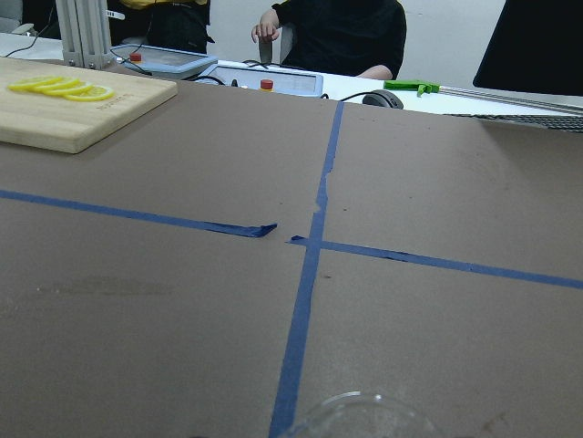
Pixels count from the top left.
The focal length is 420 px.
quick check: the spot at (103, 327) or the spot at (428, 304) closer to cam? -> spot at (103, 327)
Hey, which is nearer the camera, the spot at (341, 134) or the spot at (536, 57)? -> spot at (341, 134)
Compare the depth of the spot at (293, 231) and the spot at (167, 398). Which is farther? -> spot at (293, 231)
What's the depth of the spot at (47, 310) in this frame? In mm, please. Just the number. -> 231
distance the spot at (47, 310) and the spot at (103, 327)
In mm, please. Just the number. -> 34
